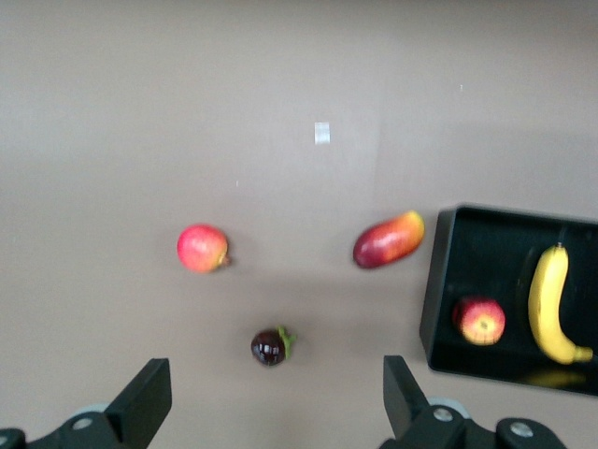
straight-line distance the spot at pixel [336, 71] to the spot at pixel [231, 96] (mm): 175
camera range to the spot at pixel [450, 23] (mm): 551
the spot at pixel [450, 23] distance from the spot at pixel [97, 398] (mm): 881
